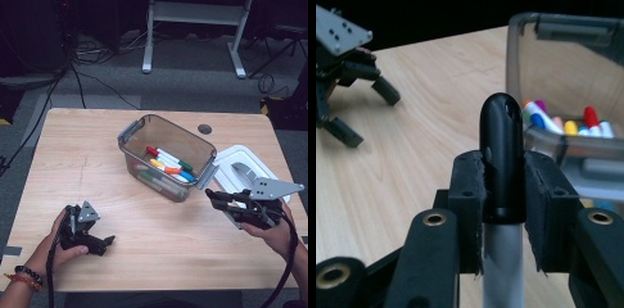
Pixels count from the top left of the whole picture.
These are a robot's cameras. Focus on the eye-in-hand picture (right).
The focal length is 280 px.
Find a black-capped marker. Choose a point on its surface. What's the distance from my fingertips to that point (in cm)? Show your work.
Where the fingertips would meet: at (500, 170), depth ≈ 11.2 cm
Black-capped marker: at (500, 154), depth ≈ 10.1 cm
Ahead = object depth - fingertip depth = 10.1 - 11.2 = -1.1 cm
Right of the fingertips ≈ -0.1 cm
Down from the fingertips ≈ -0.6 cm
Distance = √(ahead² + right² + down²) = √((-1.1)² + (-0.1)² + (-0.6)²) = 1.3 cm
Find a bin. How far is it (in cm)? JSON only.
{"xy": [619, 84], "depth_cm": 35.0}
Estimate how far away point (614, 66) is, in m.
0.35
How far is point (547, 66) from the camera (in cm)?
36.5
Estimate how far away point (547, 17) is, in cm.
32.8
